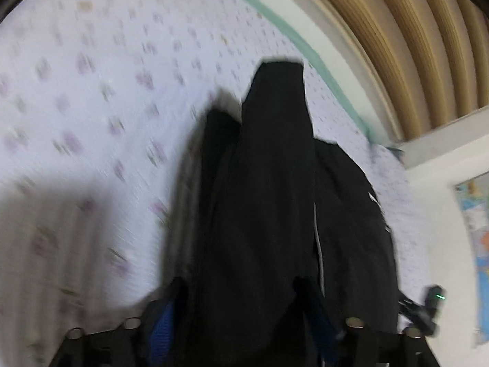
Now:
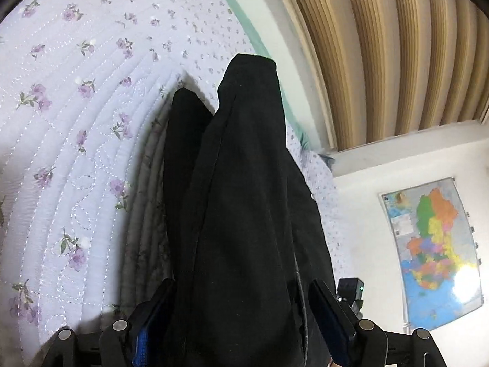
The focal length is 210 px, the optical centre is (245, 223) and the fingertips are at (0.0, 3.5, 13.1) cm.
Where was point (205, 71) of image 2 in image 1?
[243, 81]
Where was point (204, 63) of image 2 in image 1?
[242, 73]
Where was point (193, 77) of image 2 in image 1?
[230, 89]
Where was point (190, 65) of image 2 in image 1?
[225, 78]
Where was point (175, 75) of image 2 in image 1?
[207, 93]
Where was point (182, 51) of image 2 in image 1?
[215, 66]
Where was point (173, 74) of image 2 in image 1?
[205, 92]
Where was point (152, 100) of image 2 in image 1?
[185, 122]
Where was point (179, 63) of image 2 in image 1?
[211, 79]
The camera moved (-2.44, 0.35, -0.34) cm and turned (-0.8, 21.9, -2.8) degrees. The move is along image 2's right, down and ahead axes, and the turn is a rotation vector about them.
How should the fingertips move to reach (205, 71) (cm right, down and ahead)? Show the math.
Match in image 1: (243, 81)
Lens distortion: too large to triangulate
Estimated depth ~ 20.3 cm
Right of the camera ~ -5.0 cm
Down from the camera ~ -18.6 cm
Offset = (right, down, depth) - fingertips = (-5.0, -18.6, 20.3) - (0.0, 3.5, 13.1) = (-5.0, -22.1, 7.2) cm
Would closing now pinch that exact spot? no
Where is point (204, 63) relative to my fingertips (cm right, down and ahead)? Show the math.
Match in image 1: (242, 73)
Lens distortion: too large to triangulate
Estimated depth ~ 20.4 cm
Right of the camera ~ -5.2 cm
Down from the camera ~ -20.1 cm
Offset = (right, down, depth) - fingertips = (-5.2, -20.1, 20.4) - (0.0, 3.5, 13.1) = (-5.2, -23.6, 7.3) cm
Would closing now pinch that exact spot? no
